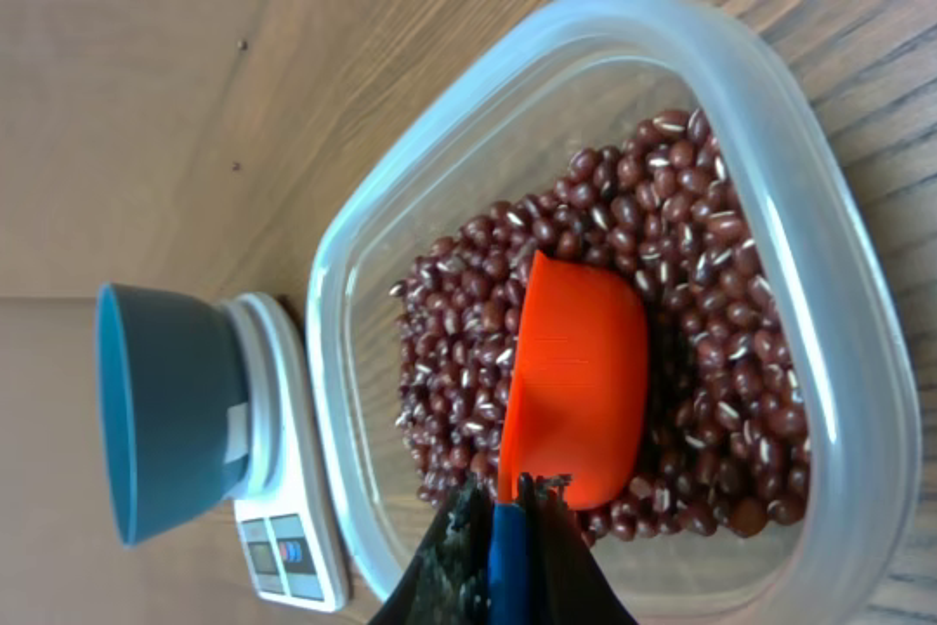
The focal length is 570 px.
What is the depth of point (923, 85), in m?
0.119
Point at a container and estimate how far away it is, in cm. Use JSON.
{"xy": [604, 61], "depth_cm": 10.2}
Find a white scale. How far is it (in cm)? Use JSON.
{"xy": [288, 528], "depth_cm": 36.3}
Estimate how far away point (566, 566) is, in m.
0.066
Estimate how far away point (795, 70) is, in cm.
13.7
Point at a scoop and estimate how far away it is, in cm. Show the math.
Pixel: (582, 365)
Edge pixels: (565, 474), (598, 270)
Apparent span = √((598 − 565)² + (474 − 270)²) = 207 px
True span ≈ 4.7 cm
Distance = focal length × true span ÷ apparent span = 570 × 4.7 ÷ 207 = 12.9 cm
